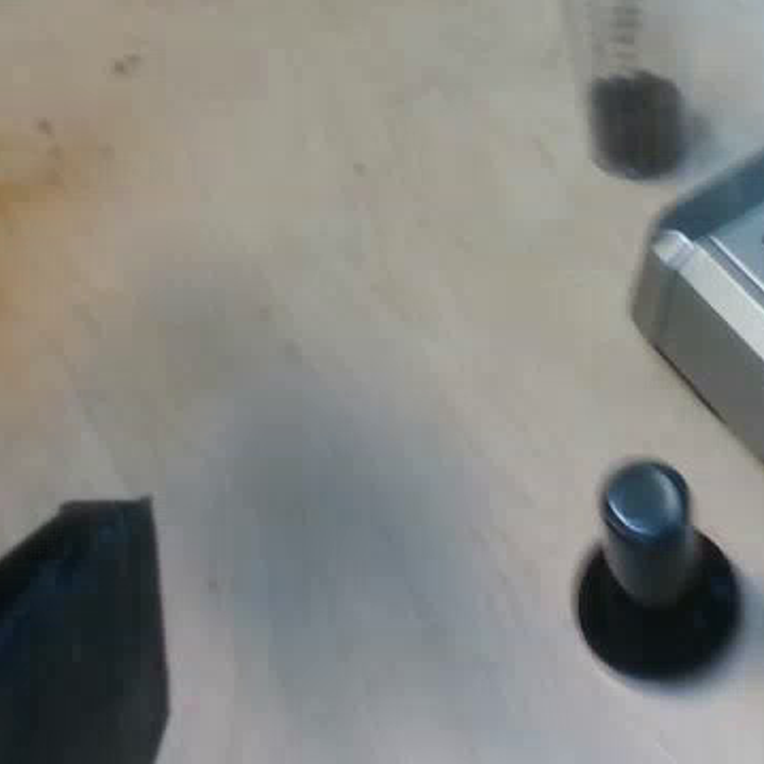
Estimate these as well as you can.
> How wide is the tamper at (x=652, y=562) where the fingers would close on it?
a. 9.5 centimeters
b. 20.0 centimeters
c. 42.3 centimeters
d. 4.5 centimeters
d
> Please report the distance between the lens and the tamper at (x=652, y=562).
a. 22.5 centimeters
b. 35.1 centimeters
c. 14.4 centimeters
b
